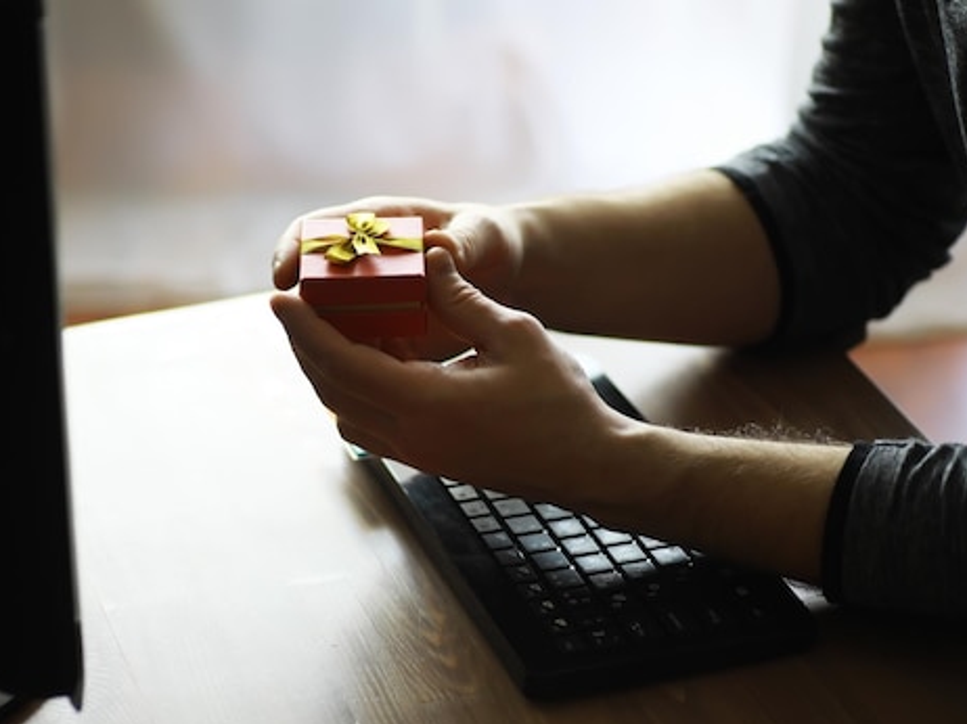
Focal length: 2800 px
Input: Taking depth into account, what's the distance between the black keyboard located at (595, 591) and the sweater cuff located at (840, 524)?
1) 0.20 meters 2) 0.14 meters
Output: 2) 0.14 meters
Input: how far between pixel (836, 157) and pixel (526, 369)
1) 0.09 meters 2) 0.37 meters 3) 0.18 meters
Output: 2) 0.37 meters
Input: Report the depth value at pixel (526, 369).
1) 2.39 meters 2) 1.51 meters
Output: 2) 1.51 meters
